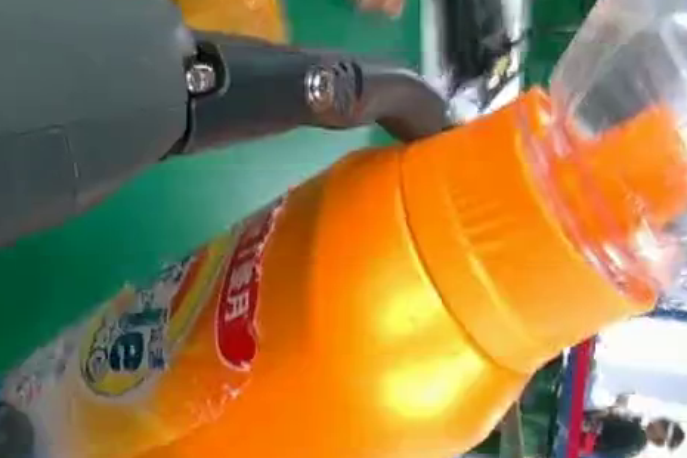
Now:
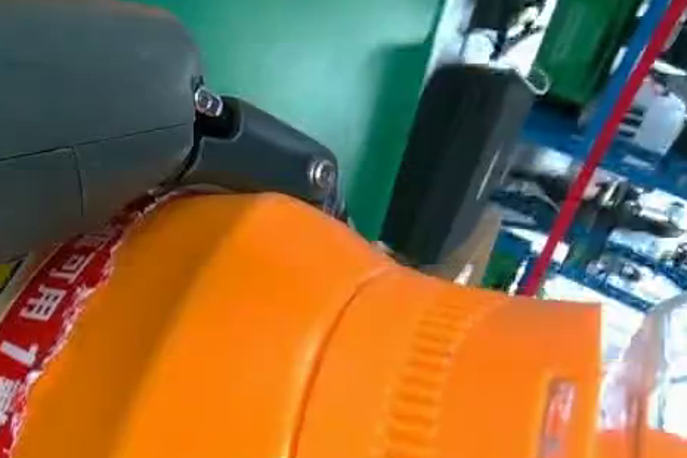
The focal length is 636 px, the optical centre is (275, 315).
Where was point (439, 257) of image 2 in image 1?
hidden
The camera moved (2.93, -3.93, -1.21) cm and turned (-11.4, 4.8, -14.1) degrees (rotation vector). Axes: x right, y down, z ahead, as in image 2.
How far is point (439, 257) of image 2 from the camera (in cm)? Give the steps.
Match in image 1: hidden, so can't triangulate
Estimated depth ≈ 84.0 cm
